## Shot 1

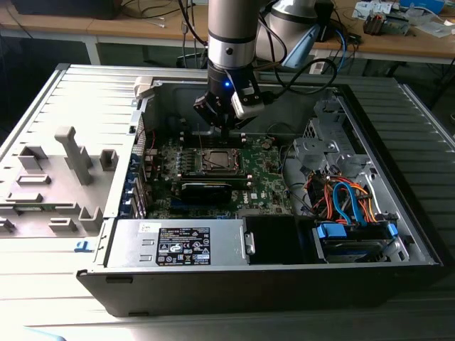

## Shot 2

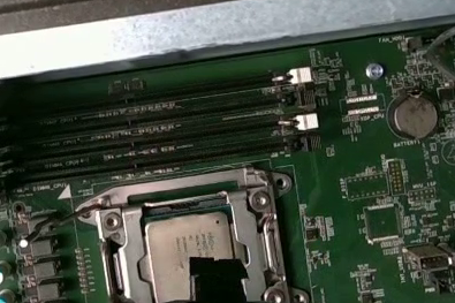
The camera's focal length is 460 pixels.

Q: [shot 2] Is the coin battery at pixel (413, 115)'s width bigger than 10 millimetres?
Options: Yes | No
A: Yes
